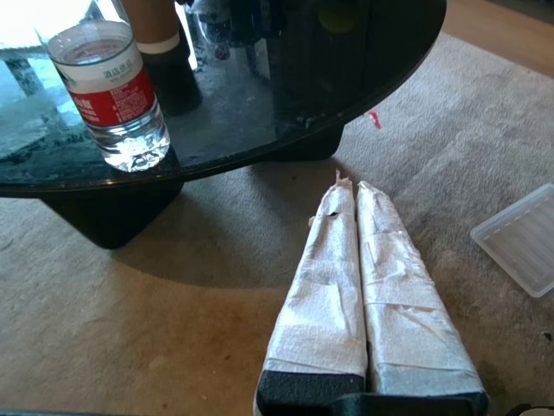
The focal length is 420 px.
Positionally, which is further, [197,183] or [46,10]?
[197,183]

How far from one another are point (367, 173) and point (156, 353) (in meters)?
0.602

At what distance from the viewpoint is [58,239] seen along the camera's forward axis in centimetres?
93.1

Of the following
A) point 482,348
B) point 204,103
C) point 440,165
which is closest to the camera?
point 204,103

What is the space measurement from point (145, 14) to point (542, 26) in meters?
1.452

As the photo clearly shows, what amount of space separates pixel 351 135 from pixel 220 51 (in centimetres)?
58.7

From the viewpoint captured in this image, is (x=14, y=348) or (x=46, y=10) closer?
(x=46, y=10)

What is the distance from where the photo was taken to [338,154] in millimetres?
1038

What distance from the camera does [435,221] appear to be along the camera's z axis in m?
0.890

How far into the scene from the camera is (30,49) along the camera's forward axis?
0.566m

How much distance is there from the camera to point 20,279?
0.875 metres

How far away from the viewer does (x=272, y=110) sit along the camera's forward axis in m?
0.468

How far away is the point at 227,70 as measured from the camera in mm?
521

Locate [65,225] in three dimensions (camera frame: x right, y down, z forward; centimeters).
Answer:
(-46.2, 4.1, 95.4)

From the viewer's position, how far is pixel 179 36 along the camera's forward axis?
56.5 cm

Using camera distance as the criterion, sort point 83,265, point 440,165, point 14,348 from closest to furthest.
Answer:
1. point 14,348
2. point 83,265
3. point 440,165

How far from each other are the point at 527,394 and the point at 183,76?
28.86 inches

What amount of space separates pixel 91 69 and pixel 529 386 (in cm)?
78.2

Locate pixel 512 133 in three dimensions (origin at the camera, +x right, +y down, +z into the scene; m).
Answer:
(0.622, -0.197, 1.049)

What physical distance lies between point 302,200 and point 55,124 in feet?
1.870

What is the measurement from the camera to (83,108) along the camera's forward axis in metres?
0.360

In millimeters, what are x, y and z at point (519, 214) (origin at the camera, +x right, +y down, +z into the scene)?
(542, 16, 882)
